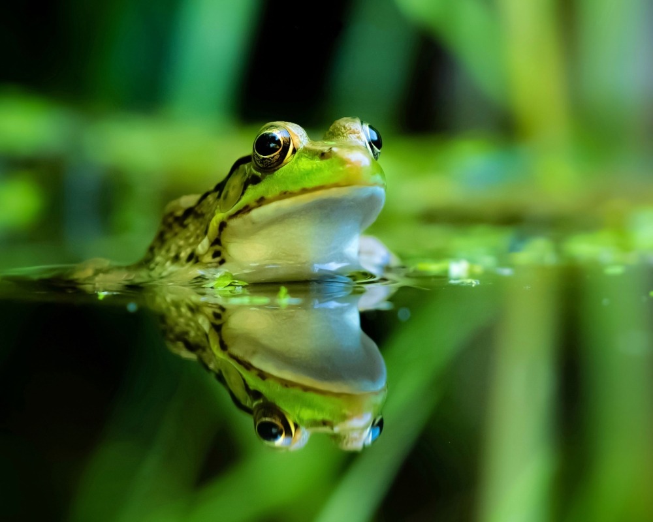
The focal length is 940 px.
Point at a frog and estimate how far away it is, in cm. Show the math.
Position in the image: (273, 214)
Edge pixels: (77, 276), (382, 172)
Apparent span = √((382 - 77)² + (276 - 172)²) = 322 px
Physical span ≈ 6.5 cm
Distance = focal length × physical span / apparent span = 940 × 6.5 / 322 = 19.0 cm
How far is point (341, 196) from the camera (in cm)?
17.8
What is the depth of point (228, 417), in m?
0.121
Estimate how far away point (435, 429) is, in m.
0.119
